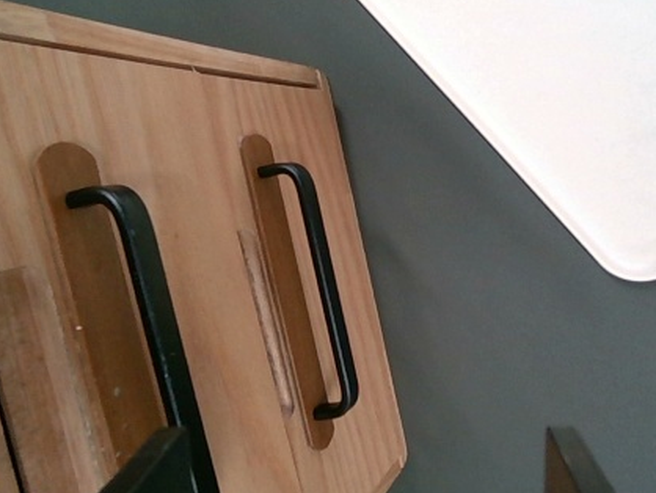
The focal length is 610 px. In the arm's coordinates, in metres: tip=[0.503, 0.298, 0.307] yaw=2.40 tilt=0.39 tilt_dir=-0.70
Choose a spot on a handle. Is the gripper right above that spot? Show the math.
Handle: pixel (159, 355)
Spot straight below the gripper: (553, 239)
Gap right in the image ≈ -0.115 m
Gap up in the image ≈ -0.009 m
Image right, in the arm's axes = (cos(yaw), sin(yaw)) = (cos(2.40), sin(2.40)) = (-0.737, 0.675)
Image up, in the arm's axes = (-sin(yaw), cos(yaw)) = (-0.675, -0.737)
Move = gap right × image right + gap up × image up = -0.115 × (-0.737, 0.675) + (-0.009) × (-0.675, -0.737) = (0.091, -0.071) m
New position = tip + move = (0.503, 0.298) + (0.091, -0.071) = (0.594, 0.227) m
Distance to move = √(0.091² + (-0.071)²) = 0.115 m
Lined up (within 0.02 m)? 0.115 ≥ 0.02, so no
